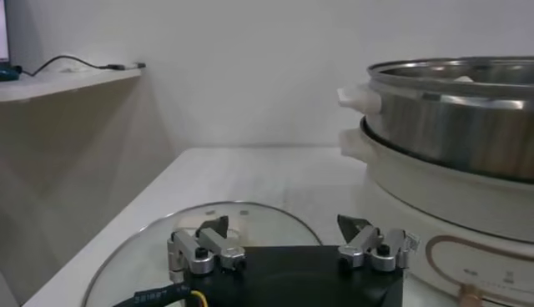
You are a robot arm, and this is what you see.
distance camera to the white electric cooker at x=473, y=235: 244 millimeters
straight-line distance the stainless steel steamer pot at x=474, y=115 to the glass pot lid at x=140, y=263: 385 millimeters
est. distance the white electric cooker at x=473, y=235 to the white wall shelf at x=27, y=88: 589 millimeters
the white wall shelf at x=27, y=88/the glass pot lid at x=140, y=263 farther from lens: The white wall shelf
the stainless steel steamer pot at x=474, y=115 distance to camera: 209 millimeters
